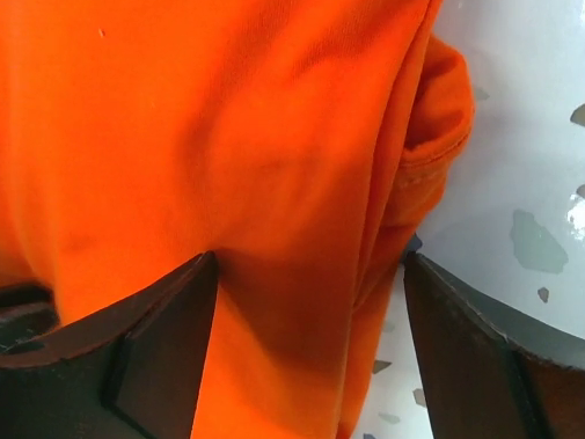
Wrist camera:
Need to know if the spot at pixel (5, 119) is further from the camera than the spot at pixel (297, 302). Yes
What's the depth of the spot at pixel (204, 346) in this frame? Relative to the camera, the spot at pixel (204, 346) sits at a depth of 13.4 cm.
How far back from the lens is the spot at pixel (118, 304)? The spot at pixel (118, 304) sits 10.1 cm from the camera.
